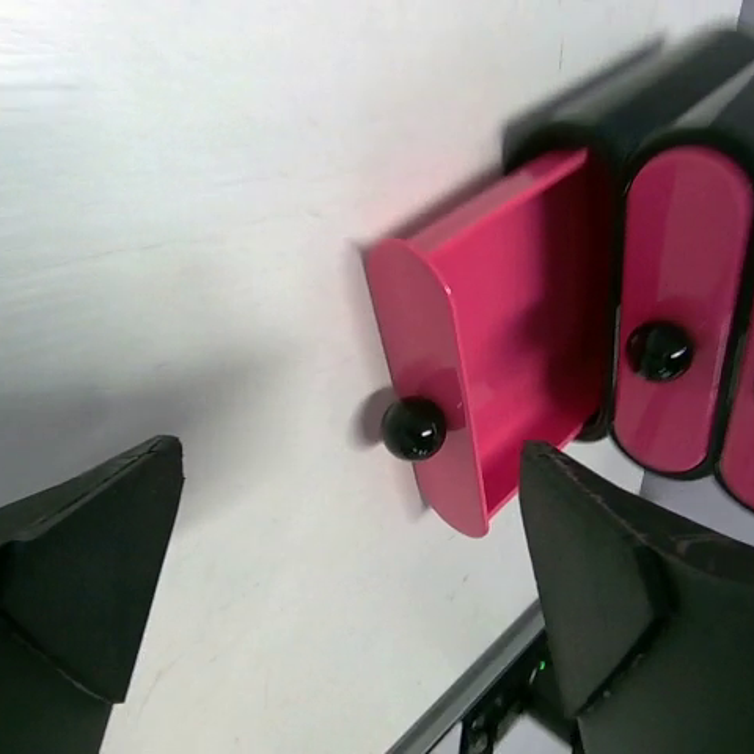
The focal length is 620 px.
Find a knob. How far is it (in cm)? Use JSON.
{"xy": [413, 428], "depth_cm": 27.8}
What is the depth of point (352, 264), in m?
0.26
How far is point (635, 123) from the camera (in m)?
0.28
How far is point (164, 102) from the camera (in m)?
0.18
